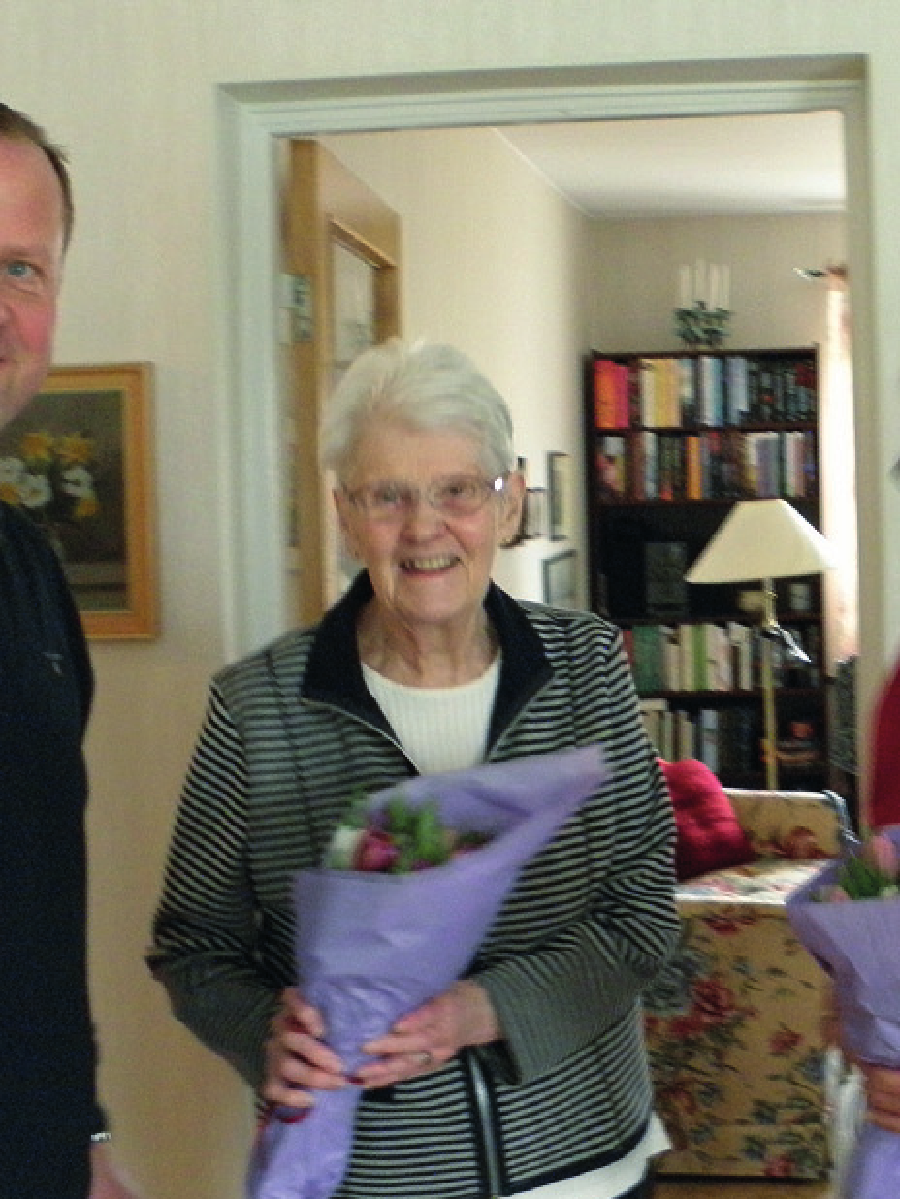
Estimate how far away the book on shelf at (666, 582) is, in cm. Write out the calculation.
Edges: (666, 541), (666, 613)
True size ≈ 33.7 cm
Size in pixels = 613 − 541 = 72 px
Focal length ≈ 1790 px
Depth = focal length × true size ÷ size in pixels = 1790 × 33.7 ÷ 72 = 837.8 cm
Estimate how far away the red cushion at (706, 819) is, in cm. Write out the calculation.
Edges: (691, 758), (709, 873)
True size ≈ 34.4 cm
Size in pixels = √((709 − 691)² + (873 − 758)²) = 116 px
Depth = focal length × true size ÷ size in pixels = 1790 × 34.4 ÷ 116 = 530.8 cm
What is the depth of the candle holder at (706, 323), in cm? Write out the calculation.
Edges: (673, 315), (732, 315)
True size ≈ 27.5 cm
Size in pixels = 732 − 673 = 59 px
Depth = focal length × true size ÷ size in pixels = 1790 × 27.5 ÷ 59 = 834.3 cm
